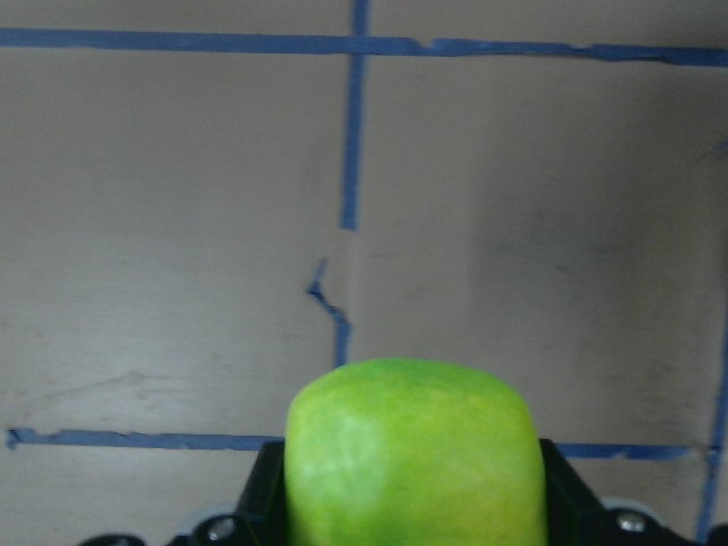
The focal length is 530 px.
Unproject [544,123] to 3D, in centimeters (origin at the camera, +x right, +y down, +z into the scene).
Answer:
(9.9, -8.4, 30.2)

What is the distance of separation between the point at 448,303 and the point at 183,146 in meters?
0.180

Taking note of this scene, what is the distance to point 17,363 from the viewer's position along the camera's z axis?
320mm

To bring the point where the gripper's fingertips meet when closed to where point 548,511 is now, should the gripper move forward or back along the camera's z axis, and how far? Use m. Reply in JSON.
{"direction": "back", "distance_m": 0.026}

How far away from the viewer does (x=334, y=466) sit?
0.133m

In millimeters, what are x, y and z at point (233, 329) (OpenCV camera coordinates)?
(-83, 36, 318)

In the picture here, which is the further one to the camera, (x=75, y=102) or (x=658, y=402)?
(x=658, y=402)

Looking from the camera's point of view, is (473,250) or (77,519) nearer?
(473,250)

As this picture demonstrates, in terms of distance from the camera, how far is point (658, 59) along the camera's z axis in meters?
0.297

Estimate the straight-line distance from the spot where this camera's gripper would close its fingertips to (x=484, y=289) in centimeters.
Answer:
17.2

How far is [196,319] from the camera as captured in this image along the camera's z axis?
317mm

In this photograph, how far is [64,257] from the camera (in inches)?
12.28

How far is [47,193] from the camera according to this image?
0.307m

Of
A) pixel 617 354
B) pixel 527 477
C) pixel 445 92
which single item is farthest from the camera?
pixel 617 354

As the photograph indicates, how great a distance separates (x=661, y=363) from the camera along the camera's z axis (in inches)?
12.67

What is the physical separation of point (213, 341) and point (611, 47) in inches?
11.33

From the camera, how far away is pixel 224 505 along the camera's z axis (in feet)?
1.094

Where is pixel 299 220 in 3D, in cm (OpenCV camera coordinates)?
(-4.2, -2.9, 30.9)

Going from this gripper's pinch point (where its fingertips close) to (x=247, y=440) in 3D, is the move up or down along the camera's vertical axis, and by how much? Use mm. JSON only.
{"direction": "down", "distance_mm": 47}

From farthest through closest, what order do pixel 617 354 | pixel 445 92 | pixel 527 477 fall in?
pixel 617 354
pixel 445 92
pixel 527 477

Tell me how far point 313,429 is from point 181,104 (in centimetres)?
22.8

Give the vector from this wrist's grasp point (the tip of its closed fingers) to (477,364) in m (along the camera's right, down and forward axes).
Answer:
(0.054, -0.002, 0.162)

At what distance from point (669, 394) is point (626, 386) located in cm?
2.8

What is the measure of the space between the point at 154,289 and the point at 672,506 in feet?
1.157

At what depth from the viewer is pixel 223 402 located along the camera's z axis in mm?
324

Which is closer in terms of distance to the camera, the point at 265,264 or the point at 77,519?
the point at 265,264

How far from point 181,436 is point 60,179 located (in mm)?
170
